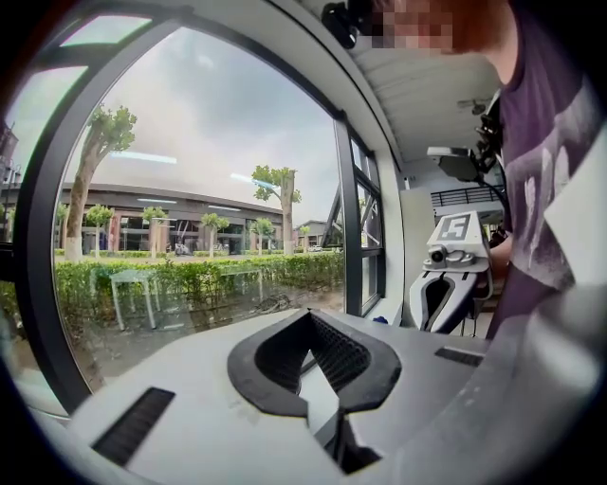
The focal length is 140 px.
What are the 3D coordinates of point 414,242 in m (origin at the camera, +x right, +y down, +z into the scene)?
(1.232, 0.007, 1.382)

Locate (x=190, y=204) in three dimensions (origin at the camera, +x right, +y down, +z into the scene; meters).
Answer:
(-0.482, -0.156, 0.492)

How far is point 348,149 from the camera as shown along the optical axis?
1.024 meters

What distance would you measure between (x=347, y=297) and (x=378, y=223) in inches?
40.84

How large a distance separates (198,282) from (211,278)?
0.054 m

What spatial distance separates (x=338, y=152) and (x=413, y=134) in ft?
4.973

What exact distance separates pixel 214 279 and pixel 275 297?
32.2cm

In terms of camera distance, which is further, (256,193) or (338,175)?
(338,175)

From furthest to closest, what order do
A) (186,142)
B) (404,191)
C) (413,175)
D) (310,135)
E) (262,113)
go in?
(413,175)
(404,191)
(310,135)
(262,113)
(186,142)

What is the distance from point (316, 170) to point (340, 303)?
104.0cm

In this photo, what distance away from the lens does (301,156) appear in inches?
35.17

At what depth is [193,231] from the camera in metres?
0.502

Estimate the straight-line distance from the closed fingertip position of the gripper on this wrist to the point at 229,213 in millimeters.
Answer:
637

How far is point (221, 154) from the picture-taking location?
0.563 meters

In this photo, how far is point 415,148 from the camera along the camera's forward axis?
5.597 feet

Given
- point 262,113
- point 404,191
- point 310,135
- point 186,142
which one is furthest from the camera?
point 404,191

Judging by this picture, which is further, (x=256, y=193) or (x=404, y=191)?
(x=404, y=191)

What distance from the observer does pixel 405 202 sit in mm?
1439

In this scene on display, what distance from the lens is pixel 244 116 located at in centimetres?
61.7

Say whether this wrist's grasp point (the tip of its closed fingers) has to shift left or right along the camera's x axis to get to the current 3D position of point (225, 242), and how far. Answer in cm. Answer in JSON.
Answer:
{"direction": "left", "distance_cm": 36.7}

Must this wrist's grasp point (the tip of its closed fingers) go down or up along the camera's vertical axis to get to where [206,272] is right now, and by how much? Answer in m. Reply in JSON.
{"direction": "down", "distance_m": 0.077}

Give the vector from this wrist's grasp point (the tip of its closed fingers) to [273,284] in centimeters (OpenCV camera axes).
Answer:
(-17.6, 17.6, 61.6)

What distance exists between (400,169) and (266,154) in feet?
8.313

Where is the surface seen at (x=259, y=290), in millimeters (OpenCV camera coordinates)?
(-230, 245, 673)

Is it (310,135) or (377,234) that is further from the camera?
(377,234)

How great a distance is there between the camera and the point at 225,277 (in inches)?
22.71

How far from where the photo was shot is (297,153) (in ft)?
2.860
